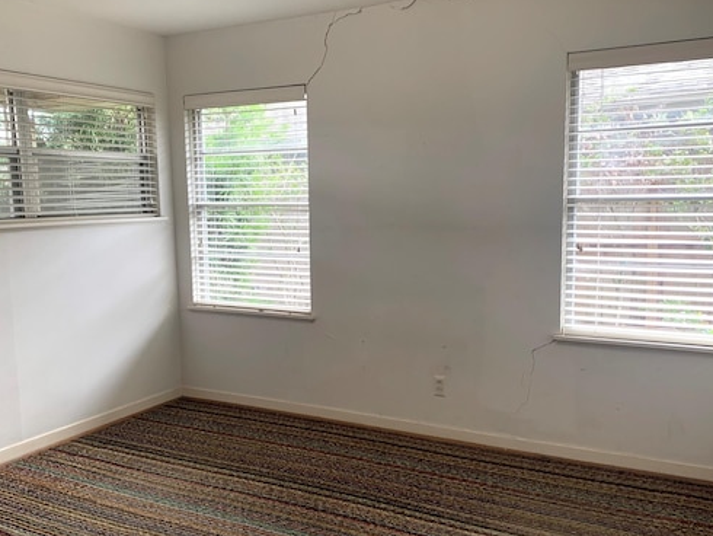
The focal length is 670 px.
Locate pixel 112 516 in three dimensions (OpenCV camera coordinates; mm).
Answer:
(-1099, 1119, 2948)

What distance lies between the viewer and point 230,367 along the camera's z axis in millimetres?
4523

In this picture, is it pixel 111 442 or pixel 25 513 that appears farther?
pixel 111 442

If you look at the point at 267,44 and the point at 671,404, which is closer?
the point at 671,404

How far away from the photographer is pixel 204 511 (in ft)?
9.81

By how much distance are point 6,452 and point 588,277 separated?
324 cm

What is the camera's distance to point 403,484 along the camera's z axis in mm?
3303

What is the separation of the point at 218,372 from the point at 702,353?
292 centimetres

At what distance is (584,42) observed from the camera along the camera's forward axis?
3.36 metres

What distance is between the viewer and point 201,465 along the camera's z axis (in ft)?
11.6

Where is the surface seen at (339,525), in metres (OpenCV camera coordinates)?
(-0.07, 1.11, 2.88)

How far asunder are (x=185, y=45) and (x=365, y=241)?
1.81 metres

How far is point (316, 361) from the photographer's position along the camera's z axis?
421 centimetres

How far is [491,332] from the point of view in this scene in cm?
370

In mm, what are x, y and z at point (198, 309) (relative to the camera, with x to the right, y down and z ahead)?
(-1092, 287, 4580)

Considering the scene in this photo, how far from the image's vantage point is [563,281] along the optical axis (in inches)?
138

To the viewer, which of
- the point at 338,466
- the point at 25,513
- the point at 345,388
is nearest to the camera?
the point at 25,513

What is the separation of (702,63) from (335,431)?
271 centimetres

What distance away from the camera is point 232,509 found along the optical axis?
302 centimetres

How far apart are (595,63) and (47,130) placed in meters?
2.94

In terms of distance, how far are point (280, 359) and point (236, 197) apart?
1.10 meters

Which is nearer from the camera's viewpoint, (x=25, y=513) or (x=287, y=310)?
(x=25, y=513)

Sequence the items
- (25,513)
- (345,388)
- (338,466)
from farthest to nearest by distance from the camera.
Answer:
(345,388)
(338,466)
(25,513)
